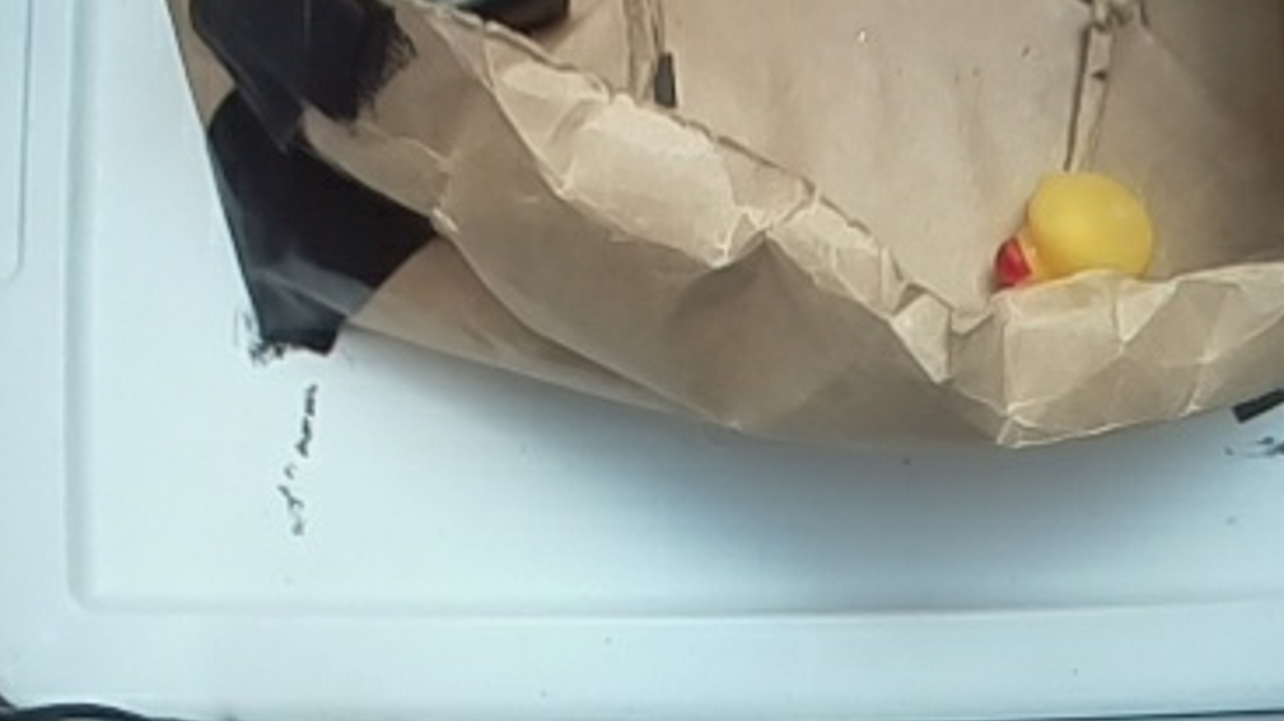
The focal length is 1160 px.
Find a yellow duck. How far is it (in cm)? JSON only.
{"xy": [1082, 229], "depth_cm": 27.3}
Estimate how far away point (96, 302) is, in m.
0.27
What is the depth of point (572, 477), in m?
0.28
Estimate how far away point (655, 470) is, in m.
0.28
